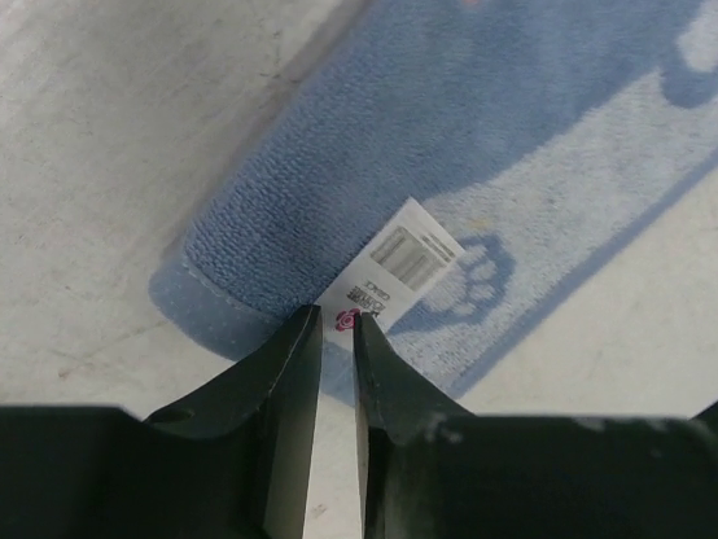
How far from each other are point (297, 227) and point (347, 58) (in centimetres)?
4.8

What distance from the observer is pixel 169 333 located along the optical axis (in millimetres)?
156

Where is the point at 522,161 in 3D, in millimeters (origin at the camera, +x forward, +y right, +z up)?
(158, 51, 34)

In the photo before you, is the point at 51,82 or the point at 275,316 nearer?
the point at 51,82

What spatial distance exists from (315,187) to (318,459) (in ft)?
0.40

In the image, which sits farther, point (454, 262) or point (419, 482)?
point (454, 262)

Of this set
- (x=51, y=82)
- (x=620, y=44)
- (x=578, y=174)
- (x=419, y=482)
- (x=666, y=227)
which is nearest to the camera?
(x=419, y=482)

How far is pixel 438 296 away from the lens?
177 millimetres

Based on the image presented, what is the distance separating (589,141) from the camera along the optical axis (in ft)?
0.53

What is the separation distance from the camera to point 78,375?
0.15 metres

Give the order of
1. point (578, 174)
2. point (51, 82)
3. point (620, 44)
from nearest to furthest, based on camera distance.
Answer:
point (51, 82) < point (620, 44) < point (578, 174)

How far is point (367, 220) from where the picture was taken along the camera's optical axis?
152mm

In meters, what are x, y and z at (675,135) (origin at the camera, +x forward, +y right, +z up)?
(0.170, 0.107, 0.045)

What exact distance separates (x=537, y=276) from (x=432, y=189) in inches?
2.37

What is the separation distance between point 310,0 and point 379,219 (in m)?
0.06

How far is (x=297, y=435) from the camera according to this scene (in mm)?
103

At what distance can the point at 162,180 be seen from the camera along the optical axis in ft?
0.42

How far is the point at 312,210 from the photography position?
0.474ft

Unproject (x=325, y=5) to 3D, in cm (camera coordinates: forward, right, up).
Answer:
(11.8, -0.8, 6.2)

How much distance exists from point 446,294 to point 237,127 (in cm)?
9.0

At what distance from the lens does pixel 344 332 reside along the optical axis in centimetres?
17.3

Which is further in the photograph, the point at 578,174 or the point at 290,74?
the point at 578,174
